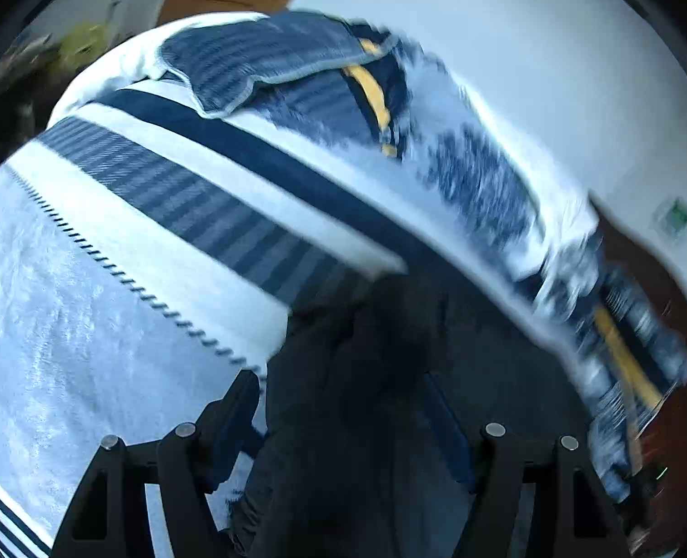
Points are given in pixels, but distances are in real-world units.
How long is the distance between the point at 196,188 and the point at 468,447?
34.7 cm

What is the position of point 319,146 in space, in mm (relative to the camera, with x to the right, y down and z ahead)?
(-44, -256, 492)

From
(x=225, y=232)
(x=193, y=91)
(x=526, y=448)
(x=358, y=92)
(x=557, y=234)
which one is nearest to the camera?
(x=526, y=448)

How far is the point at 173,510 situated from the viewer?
3.6cm

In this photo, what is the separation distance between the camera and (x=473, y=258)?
0.543 m

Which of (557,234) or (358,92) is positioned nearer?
(358,92)

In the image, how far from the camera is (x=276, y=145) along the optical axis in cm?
42.5

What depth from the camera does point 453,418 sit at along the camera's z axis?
0.079 m

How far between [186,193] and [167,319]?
162mm

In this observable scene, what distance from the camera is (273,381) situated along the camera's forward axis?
18.9 cm

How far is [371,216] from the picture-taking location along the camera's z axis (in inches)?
16.76

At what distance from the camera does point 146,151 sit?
28.5 cm

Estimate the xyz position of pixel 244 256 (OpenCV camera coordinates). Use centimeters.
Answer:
(-9.9, -2.4, 26.9)

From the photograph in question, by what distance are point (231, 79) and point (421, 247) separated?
1.509 ft

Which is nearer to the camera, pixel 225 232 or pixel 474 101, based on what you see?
pixel 225 232

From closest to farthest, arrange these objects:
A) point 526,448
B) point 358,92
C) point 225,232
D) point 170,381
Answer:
point 526,448 < point 170,381 < point 225,232 < point 358,92

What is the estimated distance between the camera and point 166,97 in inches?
15.28

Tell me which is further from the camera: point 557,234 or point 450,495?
point 557,234

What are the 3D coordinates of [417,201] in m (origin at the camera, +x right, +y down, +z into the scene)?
(0.154, -0.162, 0.554)

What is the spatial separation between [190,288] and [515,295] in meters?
0.648

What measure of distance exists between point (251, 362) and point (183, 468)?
0.540ft

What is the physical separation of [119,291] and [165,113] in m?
0.372

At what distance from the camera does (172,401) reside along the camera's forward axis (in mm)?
159
